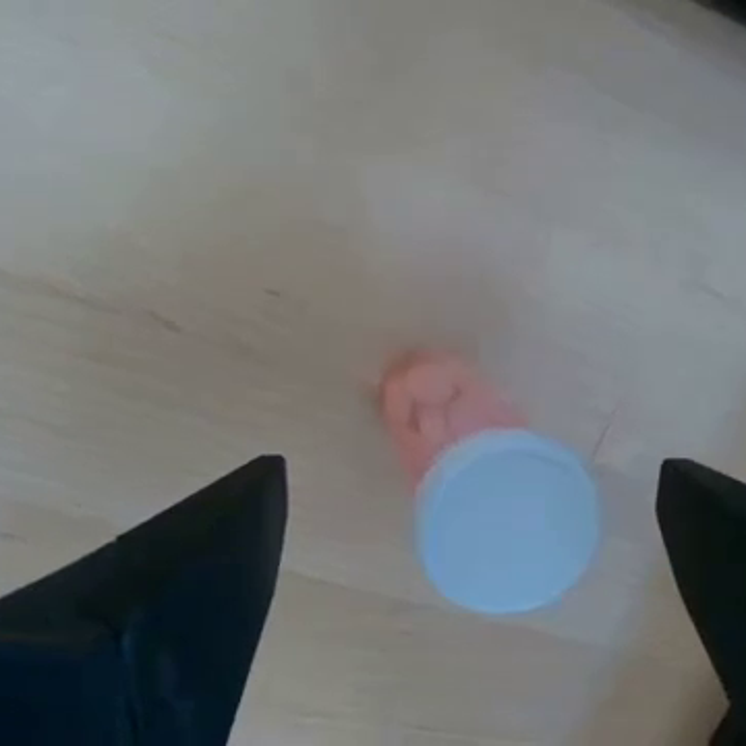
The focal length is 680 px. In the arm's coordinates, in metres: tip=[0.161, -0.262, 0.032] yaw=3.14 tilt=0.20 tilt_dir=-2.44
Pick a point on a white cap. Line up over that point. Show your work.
White cap: pixel (506, 490)
Where the gripper would land: (479, 485)
Offset right in the image ≈ 0.000 m
Offset up in the image ≈ 0.006 m
Image right, in the arm's axes = (cos(yaw), sin(yaw)) = (cos(3.14), sin(3.14)) = (-1.000, 0.002)
Image up, in the arm's axes = (-sin(yaw), cos(yaw)) = (-0.002, -1.000)
Move = offset right * image right + offset up * image up = 0.000 * (-1.000, 0.002) + 0.006 * (-0.002, -1.000) = (0.000, -0.006) m
Target = tip + move = (0.161, -0.262) + (0.000, -0.006) = (0.161, -0.268) m
Length of the move = sqrt(0.000^2 + (-0.006)^2) = 0.006 m
Lined up to begin with (within 0.02 m)? 0.006 < 0.02, so yes
